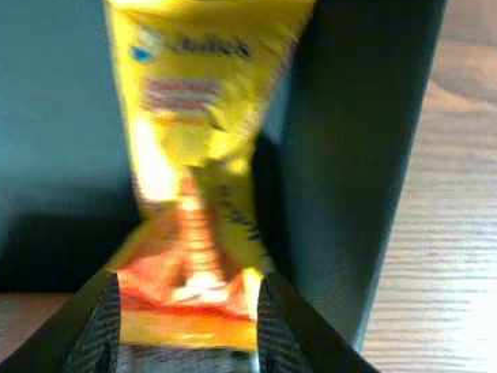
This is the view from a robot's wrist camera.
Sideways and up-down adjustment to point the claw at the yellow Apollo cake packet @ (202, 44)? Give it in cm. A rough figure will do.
Move 1 cm to the right and 4 cm up.
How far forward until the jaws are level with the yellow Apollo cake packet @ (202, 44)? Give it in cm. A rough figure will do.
5 cm.
